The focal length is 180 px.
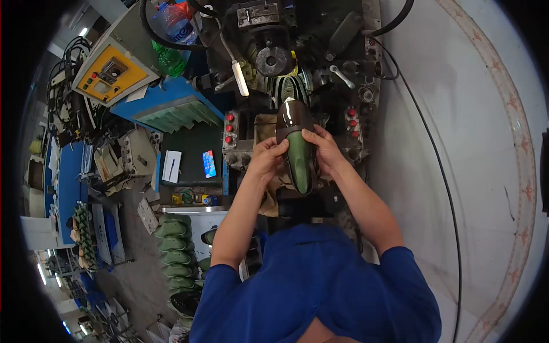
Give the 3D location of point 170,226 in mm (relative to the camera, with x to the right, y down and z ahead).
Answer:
(-621, 286, 760)

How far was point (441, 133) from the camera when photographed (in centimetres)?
54.1

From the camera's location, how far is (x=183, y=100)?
0.651m

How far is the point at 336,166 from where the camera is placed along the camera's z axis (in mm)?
460

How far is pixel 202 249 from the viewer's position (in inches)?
33.21

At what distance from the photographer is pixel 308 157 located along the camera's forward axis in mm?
458

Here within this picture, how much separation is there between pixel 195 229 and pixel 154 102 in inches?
28.09

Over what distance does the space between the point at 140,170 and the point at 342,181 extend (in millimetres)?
1470

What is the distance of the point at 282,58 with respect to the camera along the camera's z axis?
0.669ft

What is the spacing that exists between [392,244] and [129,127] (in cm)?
194.0

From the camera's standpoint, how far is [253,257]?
3.628 ft

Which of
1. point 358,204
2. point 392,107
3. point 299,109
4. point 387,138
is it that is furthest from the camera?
point 387,138

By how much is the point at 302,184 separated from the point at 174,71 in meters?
0.610

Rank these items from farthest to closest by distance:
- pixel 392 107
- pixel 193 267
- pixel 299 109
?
pixel 392 107
pixel 193 267
pixel 299 109

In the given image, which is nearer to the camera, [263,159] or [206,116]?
[263,159]

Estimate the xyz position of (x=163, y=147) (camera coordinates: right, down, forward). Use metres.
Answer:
(-0.882, -0.186, 1.023)

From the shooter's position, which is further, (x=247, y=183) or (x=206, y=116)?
(x=206, y=116)

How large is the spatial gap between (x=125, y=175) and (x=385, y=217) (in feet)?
5.658

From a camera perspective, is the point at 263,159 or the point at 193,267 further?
the point at 193,267

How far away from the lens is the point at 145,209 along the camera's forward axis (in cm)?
129.0

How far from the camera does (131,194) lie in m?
1.729

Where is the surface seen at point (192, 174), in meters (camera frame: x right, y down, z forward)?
(-0.595, 0.006, 0.999)

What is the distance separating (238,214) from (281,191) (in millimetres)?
193
